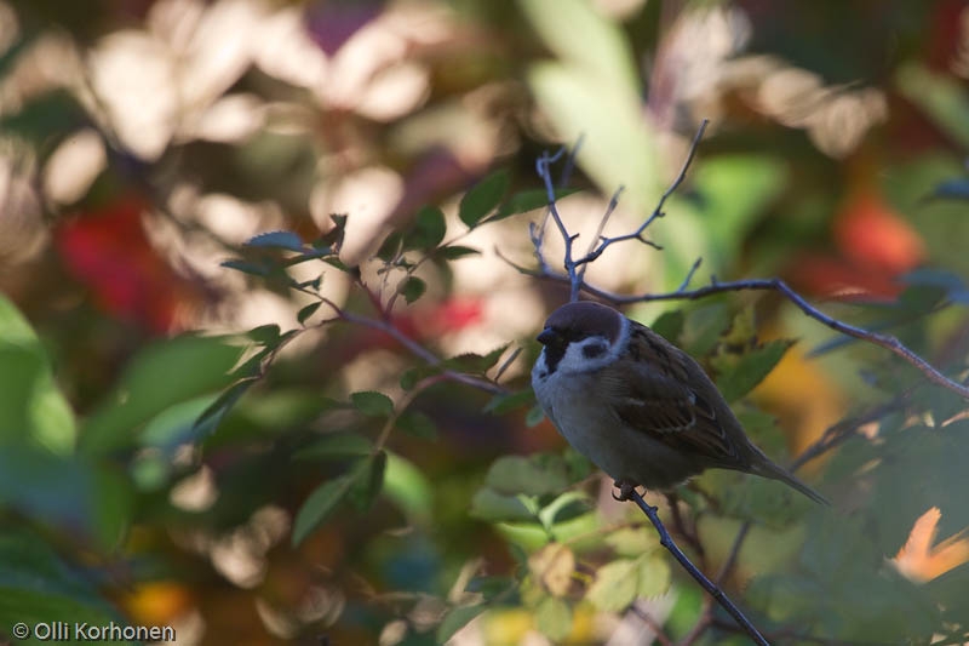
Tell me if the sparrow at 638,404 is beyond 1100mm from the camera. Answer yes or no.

No

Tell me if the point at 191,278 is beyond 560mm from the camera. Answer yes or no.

Yes

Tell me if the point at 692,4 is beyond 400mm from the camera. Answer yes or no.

Yes

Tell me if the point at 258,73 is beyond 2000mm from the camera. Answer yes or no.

No

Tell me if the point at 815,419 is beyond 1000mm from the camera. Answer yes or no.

No

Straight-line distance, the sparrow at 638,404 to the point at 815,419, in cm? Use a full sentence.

Going straight from the sparrow at 638,404 to the point at 815,419 covers 21.1cm.

